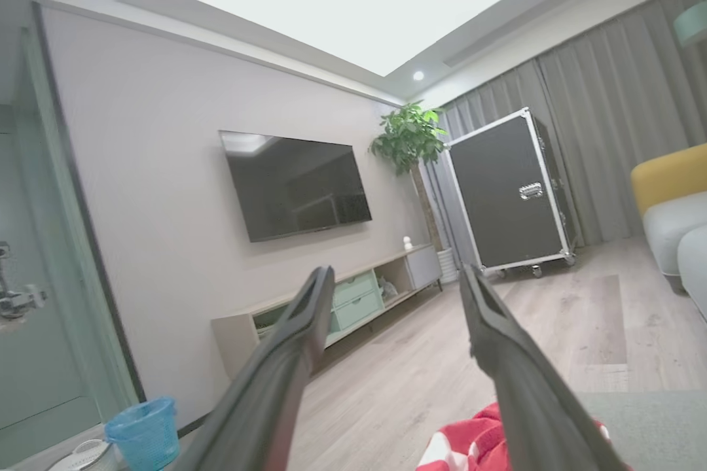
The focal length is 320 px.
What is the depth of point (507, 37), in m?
3.341
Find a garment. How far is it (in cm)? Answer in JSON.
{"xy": [462, 444], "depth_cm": 32.4}
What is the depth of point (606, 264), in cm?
238.0
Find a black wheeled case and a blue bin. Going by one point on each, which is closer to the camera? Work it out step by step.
Black wheeled case: at (508, 193), depth: about 259.0 cm
Blue bin: at (143, 434), depth: about 126.6 cm
Comparison: 126.6 < 259.0
Closer to the camera: blue bin
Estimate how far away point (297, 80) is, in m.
2.694
